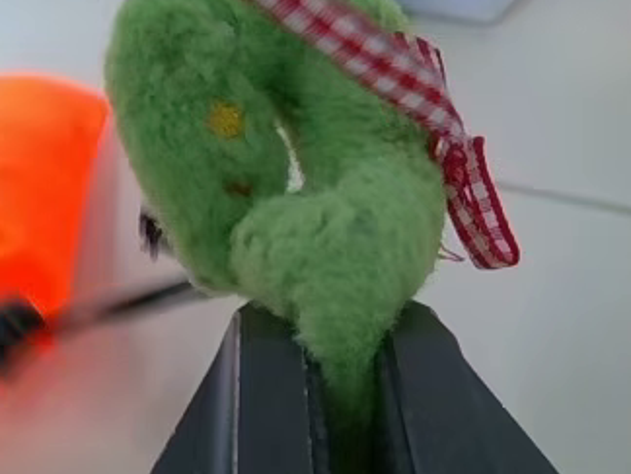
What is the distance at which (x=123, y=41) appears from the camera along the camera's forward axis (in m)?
0.094

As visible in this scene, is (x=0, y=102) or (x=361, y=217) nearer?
(x=361, y=217)

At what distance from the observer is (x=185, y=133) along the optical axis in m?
0.094

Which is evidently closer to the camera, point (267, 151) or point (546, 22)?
point (267, 151)

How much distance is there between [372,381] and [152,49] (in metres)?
0.047

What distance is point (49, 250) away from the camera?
0.817 feet

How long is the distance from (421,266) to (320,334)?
1.4 centimetres

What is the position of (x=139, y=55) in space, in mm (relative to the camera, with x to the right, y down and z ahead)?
(-22, -22, 93)

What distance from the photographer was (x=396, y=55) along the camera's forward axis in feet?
0.305

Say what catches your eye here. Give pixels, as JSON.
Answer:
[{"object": "green ring", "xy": [283, 157]}]

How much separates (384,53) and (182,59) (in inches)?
0.95

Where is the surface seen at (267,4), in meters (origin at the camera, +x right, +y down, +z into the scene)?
(-0.006, -0.028, 0.092)

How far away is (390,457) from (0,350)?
0.148m

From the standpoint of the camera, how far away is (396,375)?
0.072 metres

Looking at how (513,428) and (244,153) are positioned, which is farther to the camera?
(244,153)

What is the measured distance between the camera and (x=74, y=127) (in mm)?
302

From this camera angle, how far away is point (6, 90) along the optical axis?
30.0 centimetres

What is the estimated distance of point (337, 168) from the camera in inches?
3.56
